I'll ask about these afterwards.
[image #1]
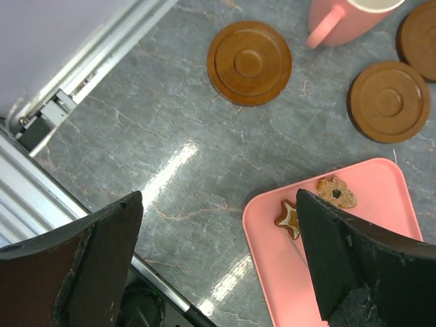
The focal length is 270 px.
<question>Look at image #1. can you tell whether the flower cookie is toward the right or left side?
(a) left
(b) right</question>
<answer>(b)</answer>
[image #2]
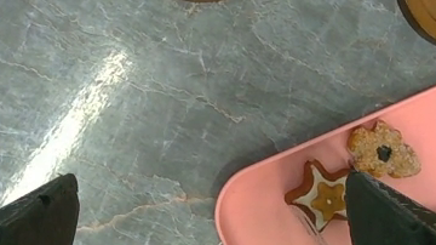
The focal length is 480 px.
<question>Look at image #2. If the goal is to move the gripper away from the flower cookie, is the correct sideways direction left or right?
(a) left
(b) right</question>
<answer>(a)</answer>
